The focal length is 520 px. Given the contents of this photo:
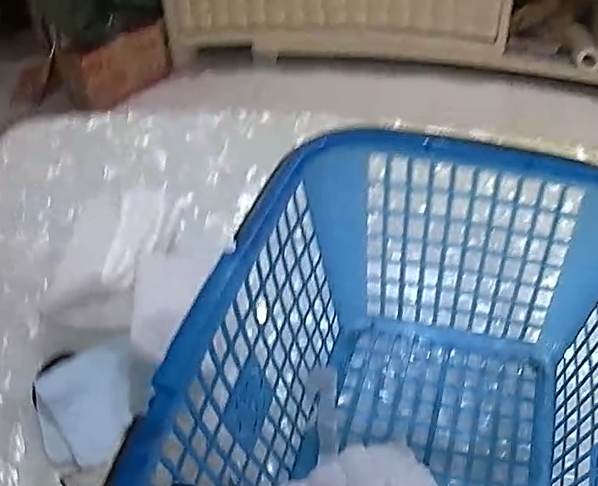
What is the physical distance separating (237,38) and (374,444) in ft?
5.449

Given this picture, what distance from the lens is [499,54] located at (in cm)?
146.7

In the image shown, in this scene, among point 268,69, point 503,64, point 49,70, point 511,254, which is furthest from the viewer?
point 49,70

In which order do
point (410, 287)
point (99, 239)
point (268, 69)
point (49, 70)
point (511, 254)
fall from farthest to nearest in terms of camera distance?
point (49, 70), point (268, 69), point (99, 239), point (410, 287), point (511, 254)

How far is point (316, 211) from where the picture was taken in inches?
10.07

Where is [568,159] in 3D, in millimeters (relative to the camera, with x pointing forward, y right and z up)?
(222, 125, 44)

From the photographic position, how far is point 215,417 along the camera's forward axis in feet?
0.591

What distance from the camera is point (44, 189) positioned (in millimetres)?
516

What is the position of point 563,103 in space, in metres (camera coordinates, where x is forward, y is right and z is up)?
(1.394, 0.767, 0.456)

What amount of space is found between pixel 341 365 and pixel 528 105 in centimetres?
134.7

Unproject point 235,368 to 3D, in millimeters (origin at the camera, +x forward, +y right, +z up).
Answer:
(194, -25, -47)

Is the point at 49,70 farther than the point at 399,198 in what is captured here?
Yes

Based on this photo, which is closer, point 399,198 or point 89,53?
point 399,198

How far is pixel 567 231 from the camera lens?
0.779 ft

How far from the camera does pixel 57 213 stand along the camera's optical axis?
18.84 inches

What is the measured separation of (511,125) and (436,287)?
46.70 inches

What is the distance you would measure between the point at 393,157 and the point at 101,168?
37.9 cm

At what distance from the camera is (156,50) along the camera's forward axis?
5.534ft

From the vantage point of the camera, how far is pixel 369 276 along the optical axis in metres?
0.296

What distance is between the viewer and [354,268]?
29.0 centimetres

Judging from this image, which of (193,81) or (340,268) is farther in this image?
(193,81)

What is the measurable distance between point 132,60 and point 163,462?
68.14 inches

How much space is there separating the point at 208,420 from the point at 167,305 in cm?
15.0
